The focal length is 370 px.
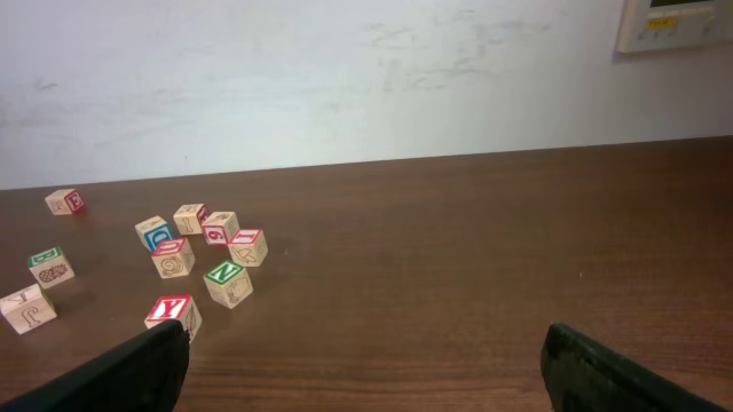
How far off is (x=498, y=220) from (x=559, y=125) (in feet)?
0.854

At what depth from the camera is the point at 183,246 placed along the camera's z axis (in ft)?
1.332

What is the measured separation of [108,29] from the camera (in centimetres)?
54.7

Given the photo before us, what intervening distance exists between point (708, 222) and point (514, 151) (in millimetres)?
272

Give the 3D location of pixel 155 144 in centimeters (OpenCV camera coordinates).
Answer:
(-35.8, -10.4, 63.6)

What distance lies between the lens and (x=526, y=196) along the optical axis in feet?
1.604

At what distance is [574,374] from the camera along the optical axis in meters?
0.081

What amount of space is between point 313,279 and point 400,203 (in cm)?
17.8

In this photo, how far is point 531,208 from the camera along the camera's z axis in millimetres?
462

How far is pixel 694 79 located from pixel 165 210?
2.678ft

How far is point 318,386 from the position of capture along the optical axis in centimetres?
27.4

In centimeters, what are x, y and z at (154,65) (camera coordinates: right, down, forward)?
(-32.4, -21.6, 57.0)

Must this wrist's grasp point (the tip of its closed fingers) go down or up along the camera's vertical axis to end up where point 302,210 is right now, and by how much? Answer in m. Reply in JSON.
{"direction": "up", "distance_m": 0.028}

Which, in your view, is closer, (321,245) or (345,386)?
(345,386)

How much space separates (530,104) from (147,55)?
598 millimetres

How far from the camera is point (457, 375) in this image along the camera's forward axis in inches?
10.69

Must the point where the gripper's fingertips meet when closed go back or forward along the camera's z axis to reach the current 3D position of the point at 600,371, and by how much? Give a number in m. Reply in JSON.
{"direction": "back", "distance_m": 0.022}

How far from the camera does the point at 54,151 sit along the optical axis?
648 millimetres

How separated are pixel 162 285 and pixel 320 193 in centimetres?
24.0

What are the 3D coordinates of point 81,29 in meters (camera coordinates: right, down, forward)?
(-0.419, -0.262, 0.548)

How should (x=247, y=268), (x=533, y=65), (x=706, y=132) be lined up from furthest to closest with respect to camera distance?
1. (x=706, y=132)
2. (x=533, y=65)
3. (x=247, y=268)

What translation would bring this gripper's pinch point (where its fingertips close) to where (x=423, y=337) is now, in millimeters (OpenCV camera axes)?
(50, 74, 211)

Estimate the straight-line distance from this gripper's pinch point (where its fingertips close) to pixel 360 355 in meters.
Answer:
0.218

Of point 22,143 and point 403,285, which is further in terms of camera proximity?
point 22,143

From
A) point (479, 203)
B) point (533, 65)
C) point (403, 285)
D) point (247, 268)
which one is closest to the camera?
point (403, 285)

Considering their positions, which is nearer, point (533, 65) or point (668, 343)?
point (668, 343)

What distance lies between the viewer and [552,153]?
0.595m
